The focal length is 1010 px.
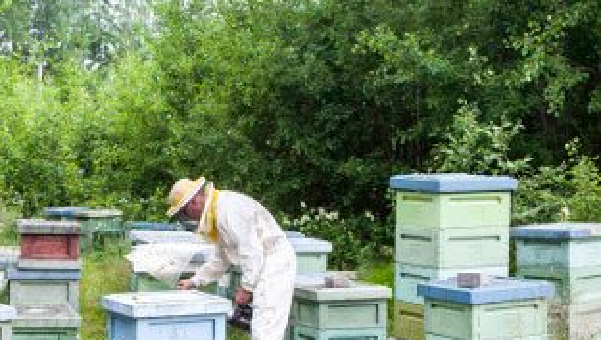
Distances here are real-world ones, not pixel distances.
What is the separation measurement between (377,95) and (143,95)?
18.8 ft

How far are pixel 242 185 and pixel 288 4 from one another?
251 centimetres

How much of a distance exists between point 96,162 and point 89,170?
1.03 meters

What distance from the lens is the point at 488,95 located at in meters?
11.0

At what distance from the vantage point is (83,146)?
18.1 metres

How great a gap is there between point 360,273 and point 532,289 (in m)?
5.35

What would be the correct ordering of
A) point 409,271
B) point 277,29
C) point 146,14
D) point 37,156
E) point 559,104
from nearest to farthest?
1. point 409,271
2. point 559,104
3. point 277,29
4. point 37,156
5. point 146,14

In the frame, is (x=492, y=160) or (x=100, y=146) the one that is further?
(x=100, y=146)

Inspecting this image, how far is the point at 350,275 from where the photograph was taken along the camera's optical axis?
325 inches

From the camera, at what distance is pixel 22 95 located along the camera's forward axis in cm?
1943

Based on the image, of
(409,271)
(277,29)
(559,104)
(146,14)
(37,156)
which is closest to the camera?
(409,271)

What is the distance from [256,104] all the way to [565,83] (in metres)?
4.74

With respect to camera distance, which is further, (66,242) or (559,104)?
(559,104)

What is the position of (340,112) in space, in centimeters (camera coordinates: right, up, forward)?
(50, 72, 1284)

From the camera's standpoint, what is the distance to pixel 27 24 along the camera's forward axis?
1675 inches

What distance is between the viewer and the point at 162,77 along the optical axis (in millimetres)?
16382

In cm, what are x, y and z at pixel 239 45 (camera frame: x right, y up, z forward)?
(-86, 173, 1402)

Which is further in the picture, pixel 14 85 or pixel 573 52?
pixel 14 85

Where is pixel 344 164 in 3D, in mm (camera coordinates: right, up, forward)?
(546, 70, 12761)

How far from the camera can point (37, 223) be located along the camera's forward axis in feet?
24.3

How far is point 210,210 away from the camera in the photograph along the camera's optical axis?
660cm

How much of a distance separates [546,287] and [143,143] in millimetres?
10977

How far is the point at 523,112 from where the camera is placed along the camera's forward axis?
11.0 meters
